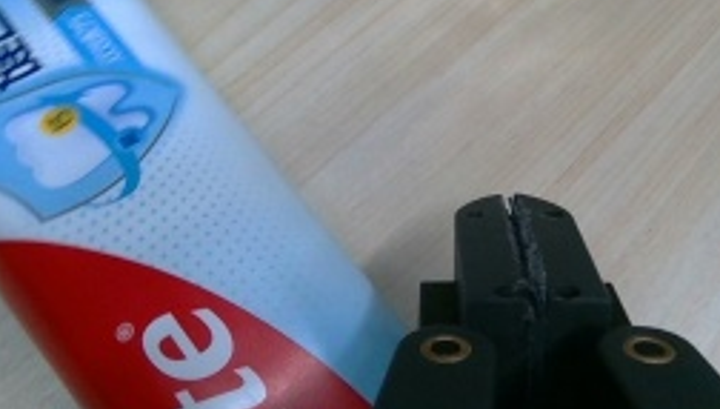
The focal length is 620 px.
camera range to the spot at pixel (541,298) (cm): 7.7
distance from camera to the spot at pixel (121,92) (cm): 10.9
the spot at pixel (512,150) camera range (cm): 13.3
the spot at pixel (547,233) z-depth (cm): 8.9
which farther the spot at pixel (638,356) or the spot at pixel (475,112): spot at pixel (475,112)
the spot at pixel (150,75) depth from viewpoint (cm): 11.3
direct distance the spot at pixel (547,233)–the spot at pixel (638,356) (cm): 2.6
